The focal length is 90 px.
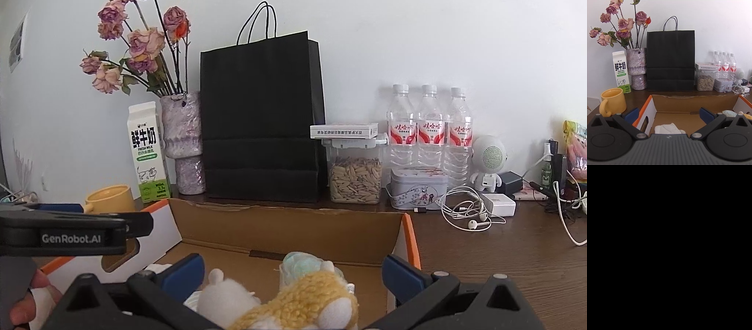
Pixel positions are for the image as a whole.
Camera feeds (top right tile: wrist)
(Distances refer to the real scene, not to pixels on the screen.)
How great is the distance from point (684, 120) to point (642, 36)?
1.649 ft

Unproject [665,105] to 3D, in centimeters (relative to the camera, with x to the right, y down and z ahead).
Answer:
(-1.5, 7.7, 31.4)

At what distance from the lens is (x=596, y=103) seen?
2.375ft

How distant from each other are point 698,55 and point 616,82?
502 mm

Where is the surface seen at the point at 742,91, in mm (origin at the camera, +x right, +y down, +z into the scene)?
(442, 49, 443)

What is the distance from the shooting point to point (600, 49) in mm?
570

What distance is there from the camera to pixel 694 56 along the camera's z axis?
452mm

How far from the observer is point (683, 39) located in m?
0.439

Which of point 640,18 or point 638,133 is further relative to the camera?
point 640,18

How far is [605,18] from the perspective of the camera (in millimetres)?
330

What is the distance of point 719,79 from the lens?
1.640 feet

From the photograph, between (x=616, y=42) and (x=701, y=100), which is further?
(x=616, y=42)

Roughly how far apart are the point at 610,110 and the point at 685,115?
0.892ft

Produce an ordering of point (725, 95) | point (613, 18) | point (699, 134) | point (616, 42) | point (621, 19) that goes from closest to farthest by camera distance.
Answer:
point (699, 134), point (725, 95), point (621, 19), point (616, 42), point (613, 18)

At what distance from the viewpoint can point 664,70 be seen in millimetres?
490

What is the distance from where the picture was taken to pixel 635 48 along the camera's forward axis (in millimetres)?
452

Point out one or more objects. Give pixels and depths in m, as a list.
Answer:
- cloth (668, 128): 0.237 m
- milk carton (621, 72): 0.447 m
- small tin (722, 85): 0.468 m
- yellow mug (613, 101): 0.281 m
- black paper bag (670, 60): 0.475 m

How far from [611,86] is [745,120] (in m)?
0.804
